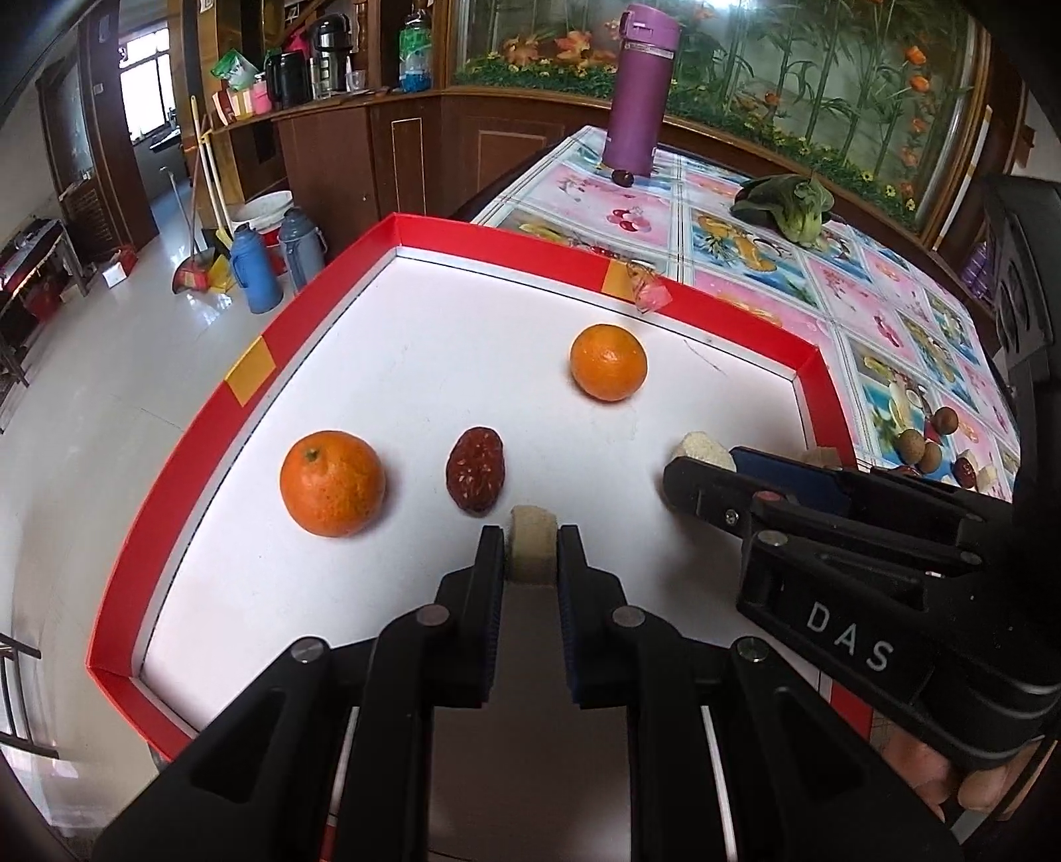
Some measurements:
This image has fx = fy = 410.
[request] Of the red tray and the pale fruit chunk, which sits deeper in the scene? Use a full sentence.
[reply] Looking at the red tray and the pale fruit chunk, the one further back is the red tray.
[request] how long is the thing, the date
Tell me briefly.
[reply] Lengthwise, the date comes in at around 3 centimetres.
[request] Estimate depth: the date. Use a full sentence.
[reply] The photo places the date at a depth of 13 centimetres.
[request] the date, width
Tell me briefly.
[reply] In reality, the date is 2 centimetres wide.
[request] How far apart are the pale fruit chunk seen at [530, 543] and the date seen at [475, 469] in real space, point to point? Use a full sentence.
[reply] distance from the pale fruit chunk to the date is roughly 3 centimetres
